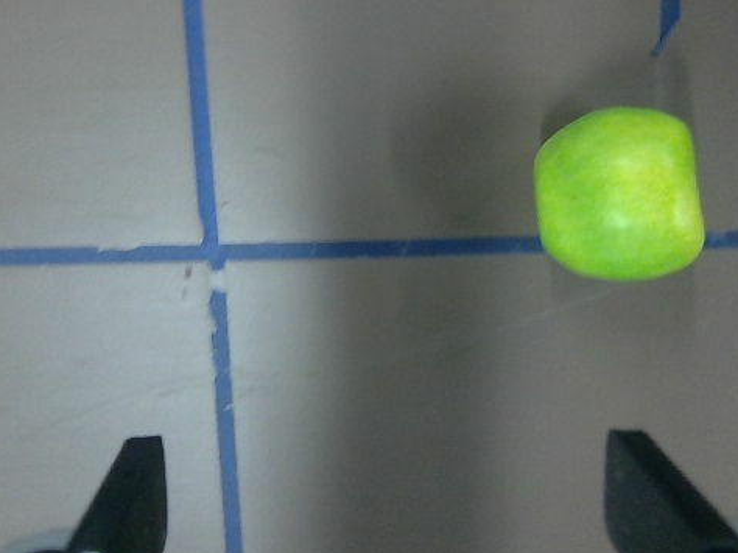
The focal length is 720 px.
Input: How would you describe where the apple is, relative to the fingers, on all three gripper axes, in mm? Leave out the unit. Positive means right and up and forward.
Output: 116, 46, 167
